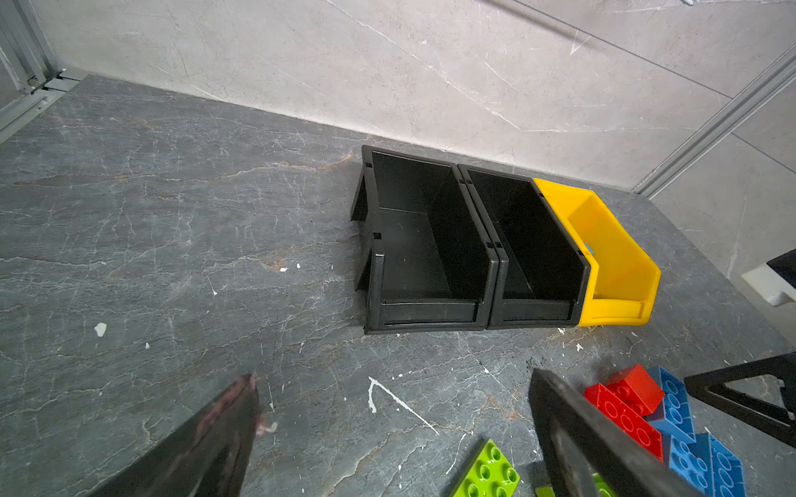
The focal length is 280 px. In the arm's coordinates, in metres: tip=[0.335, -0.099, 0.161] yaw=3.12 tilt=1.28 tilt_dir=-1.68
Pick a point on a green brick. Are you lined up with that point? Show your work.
Green brick: pixel (490, 478)
Where the gripper would land if it went straight down: (336, 471)
Error right in the image ≈ 0.114 m
Error up in the image ≈ -0.003 m
Image right, in the arm's axes = (cos(yaw), sin(yaw)) = (cos(3.12), sin(3.12)) = (-1.000, 0.022)
Image up, in the arm's axes = (-sin(yaw), cos(yaw)) = (-0.022, -1.000)
Move = error right × image right + error up × image up = 0.114 × (-1.000, 0.022) + (-0.003) × (-0.022, -1.000) = (-0.114, 0.006) m
New position = tip + move = (0.335, -0.099) + (-0.114, 0.006) = (0.221, -0.093) m
Length of the move = √((-0.114)² + 0.006²) = 0.114 m
Lined up (within 0.02 m)? 0.114 ≥ 0.02, so no
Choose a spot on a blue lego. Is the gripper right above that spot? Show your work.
Blue lego: pixel (670, 420)
Where the gripper would land if it went straight down: (336, 471)
Error right in the image ≈ 0.328 m
Error up in the image ≈ 0.045 m
Image right, in the arm's axes = (cos(yaw), sin(yaw)) = (cos(3.12), sin(3.12)) = (-1.000, 0.022)
Image up, in the arm's axes = (-sin(yaw), cos(yaw)) = (-0.022, -1.000)
Move = error right × image right + error up × image up = 0.328 × (-1.000, 0.022) + 0.045 × (-0.022, -1.000) = (-0.329, -0.038) m
New position = tip + move = (0.335, -0.099) + (-0.329, -0.038) = (0.006, -0.137) m
Length of the move = √((-0.329)² + (-0.038)²) = 0.331 m
Lined up (within 0.02 m)? 0.331 ≥ 0.02, so no
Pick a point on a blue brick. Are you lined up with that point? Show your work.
Blue brick: pixel (686, 464)
Where the gripper would land if it went straight down: (336, 471)
Error right in the image ≈ 0.319 m
Error up in the image ≈ 0.011 m
Image right, in the arm's axes = (cos(yaw), sin(yaw)) = (cos(3.12), sin(3.12)) = (-1.000, 0.022)
Image up, in the arm's axes = (-sin(yaw), cos(yaw)) = (-0.022, -1.000)
Move = error right × image right + error up × image up = 0.319 × (-1.000, 0.022) + 0.011 × (-0.022, -1.000) = (-0.319, -0.004) m
New position = tip + move = (0.335, -0.099) + (-0.319, -0.004) = (0.016, -0.103) m
Length of the move = √((-0.319)² + (-0.004)²) = 0.319 m
Lined up (within 0.02 m)? 0.319 ≥ 0.02, so no
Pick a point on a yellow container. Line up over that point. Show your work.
Yellow container: pixel (626, 275)
Where the gripper would land if it went straight down: (336, 471)
Error right in the image ≈ 0.344 m
Error up in the image ≈ 0.192 m
Image right, in the arm's axes = (cos(yaw), sin(yaw)) = (cos(3.12), sin(3.12)) = (-1.000, 0.022)
Image up, in the arm's axes = (-sin(yaw), cos(yaw)) = (-0.022, -1.000)
Move = error right × image right + error up × image up = 0.344 × (-1.000, 0.022) + 0.192 × (-0.022, -1.000) = (-0.348, -0.184) m
New position = tip + move = (0.335, -0.099) + (-0.348, -0.184) = (-0.013, -0.283) m
Length of the move = √((-0.348)² + (-0.184)²) = 0.394 m
Lined up before moving (within 0.02 m)? 0.394 ≥ 0.02, so no
